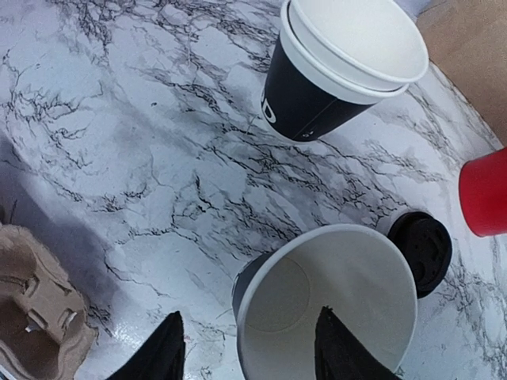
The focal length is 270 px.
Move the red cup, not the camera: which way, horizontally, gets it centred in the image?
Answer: left
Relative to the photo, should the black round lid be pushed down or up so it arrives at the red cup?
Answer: up
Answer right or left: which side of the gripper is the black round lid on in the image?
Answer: right
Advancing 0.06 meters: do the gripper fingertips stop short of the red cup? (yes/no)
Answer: yes
